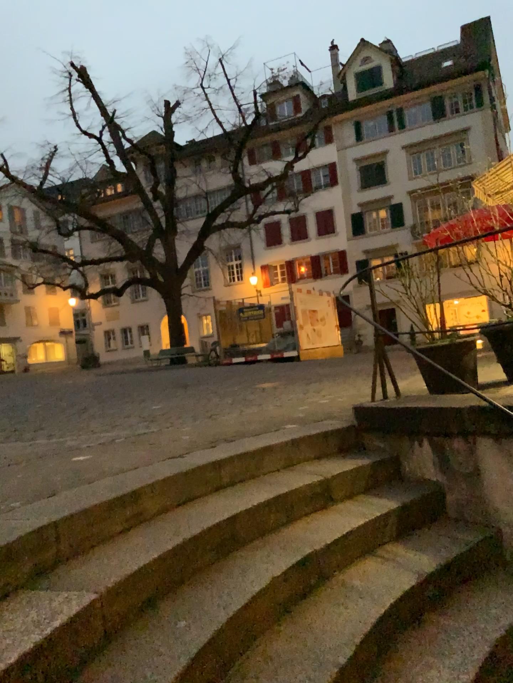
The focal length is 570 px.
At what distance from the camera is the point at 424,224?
13.5ft

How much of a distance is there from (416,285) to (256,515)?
7.17ft

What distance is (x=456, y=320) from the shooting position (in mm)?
3904

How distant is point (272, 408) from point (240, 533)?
2233 millimetres

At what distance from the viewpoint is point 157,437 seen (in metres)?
3.89

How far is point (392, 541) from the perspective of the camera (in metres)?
2.86

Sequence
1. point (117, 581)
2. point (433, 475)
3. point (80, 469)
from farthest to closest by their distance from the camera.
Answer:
point (433, 475)
point (80, 469)
point (117, 581)

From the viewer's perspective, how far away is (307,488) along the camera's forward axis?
2.96 meters

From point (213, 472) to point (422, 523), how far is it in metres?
1.16

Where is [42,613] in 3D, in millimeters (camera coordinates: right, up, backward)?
(-595, -784, -1597)

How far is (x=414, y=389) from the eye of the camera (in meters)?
3.80

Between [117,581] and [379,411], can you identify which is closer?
[117,581]

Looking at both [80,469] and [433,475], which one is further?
[433,475]

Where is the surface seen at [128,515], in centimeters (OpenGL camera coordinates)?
(-53, -76, -238)

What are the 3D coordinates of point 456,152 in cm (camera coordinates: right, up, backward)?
(134, 121, -378)

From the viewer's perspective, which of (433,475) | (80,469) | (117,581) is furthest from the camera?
(433,475)

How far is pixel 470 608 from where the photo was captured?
2459mm

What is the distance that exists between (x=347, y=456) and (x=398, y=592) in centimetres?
122

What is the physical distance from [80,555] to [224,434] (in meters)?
1.82

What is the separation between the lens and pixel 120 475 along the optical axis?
9.00 feet

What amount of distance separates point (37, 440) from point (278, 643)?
2.86 metres

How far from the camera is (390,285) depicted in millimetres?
4293
